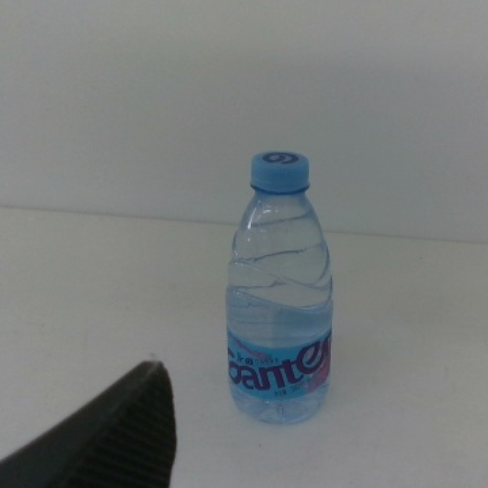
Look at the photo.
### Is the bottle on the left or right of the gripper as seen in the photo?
Hmm, left.

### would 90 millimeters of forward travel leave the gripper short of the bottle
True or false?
True.

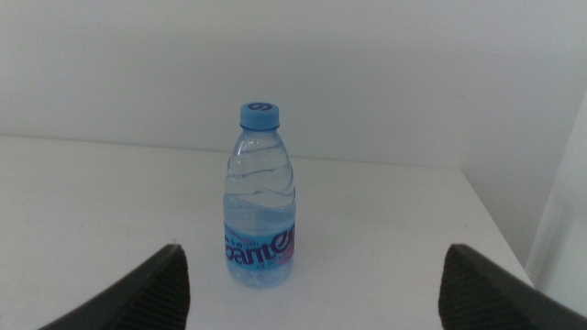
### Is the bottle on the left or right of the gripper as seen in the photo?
Hmm, left.

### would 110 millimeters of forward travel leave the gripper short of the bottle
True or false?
True.

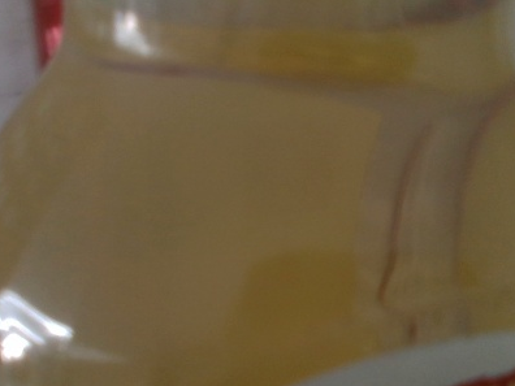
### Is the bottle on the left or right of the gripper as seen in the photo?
Hmm, left.

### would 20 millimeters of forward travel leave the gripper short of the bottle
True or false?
True.

